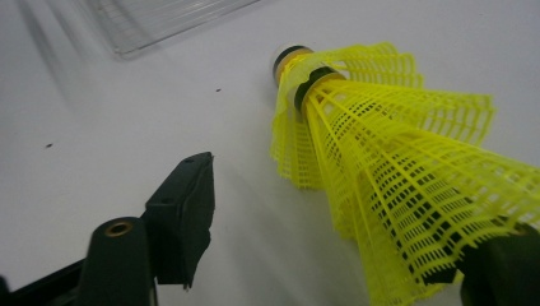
Q1. What's the camera depth reading for the spot at column 317, row 193? Answer in a sentence.
A1. The spot at column 317, row 193 has a depth from the camera of 13 centimeters.

Q2. Please compare the spot at column 385, row 204 and the spot at column 218, row 124 and say which is nearer to the camera. Answer in a sentence.
A2. Of the spot at column 385, row 204 and the spot at column 218, row 124, the camera is closer to the spot at column 385, row 204.

Q3. The spot at column 246, row 153 closer than the spot at column 219, row 94? Answer yes or no.
A3. Yes

Q4. Depth difference? the spot at column 136, row 142 vs. the spot at column 445, row 209. Answer in a sentence.
A4. The distance from the camera to the spot at column 136, row 142 minus the distance to the spot at column 445, row 209 comes out to 8 centimeters.

Q5. Can you measure the spot at column 317, row 193 to the spot at column 218, row 124? Answer in a sentence.
A5. Taking depth into account, the spot at column 317, row 193 and the spot at column 218, row 124 are 7 centimeters apart.

